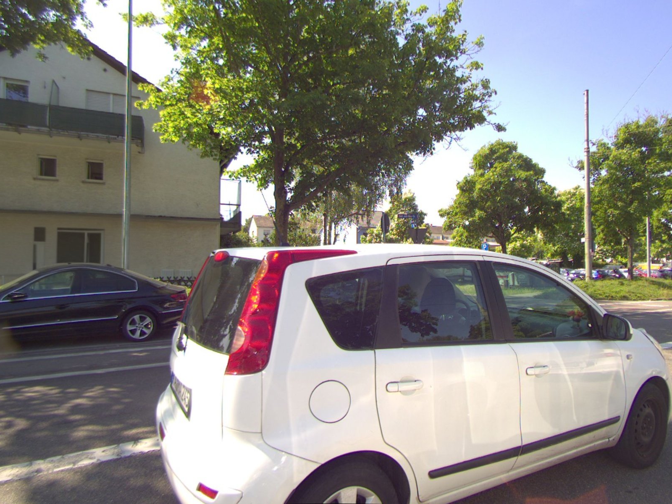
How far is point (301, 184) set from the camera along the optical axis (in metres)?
14.2

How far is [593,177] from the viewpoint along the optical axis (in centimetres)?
2438

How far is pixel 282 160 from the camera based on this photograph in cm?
1318

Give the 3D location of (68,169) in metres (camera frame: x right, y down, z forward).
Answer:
(-10.52, -3.10, 16.34)

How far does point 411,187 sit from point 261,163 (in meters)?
35.4

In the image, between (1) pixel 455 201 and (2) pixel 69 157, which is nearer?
(2) pixel 69 157

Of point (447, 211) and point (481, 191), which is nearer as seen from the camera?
point (481, 191)

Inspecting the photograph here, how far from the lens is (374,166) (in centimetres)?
1328

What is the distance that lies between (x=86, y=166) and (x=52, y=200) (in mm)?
1991

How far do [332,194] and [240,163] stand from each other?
5293mm

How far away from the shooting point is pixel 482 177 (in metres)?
26.2

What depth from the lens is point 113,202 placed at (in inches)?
665

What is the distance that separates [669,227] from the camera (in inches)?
1187

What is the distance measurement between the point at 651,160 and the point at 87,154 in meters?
28.2

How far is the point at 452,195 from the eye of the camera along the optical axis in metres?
27.8

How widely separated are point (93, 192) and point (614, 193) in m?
26.9

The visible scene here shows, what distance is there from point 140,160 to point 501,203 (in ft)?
65.8

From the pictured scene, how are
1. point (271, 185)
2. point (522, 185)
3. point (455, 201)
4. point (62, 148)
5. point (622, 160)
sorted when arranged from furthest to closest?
point (455, 201) → point (522, 185) → point (622, 160) → point (62, 148) → point (271, 185)

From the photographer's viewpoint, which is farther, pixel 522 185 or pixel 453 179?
pixel 453 179

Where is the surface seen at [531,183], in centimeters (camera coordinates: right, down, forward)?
(1281, -430, 2712)

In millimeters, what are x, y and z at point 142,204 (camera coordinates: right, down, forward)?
(-8062, -1903, 17311)

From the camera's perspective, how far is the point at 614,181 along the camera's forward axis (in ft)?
79.0

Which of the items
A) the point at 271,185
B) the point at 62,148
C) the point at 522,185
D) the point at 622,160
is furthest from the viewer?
the point at 522,185
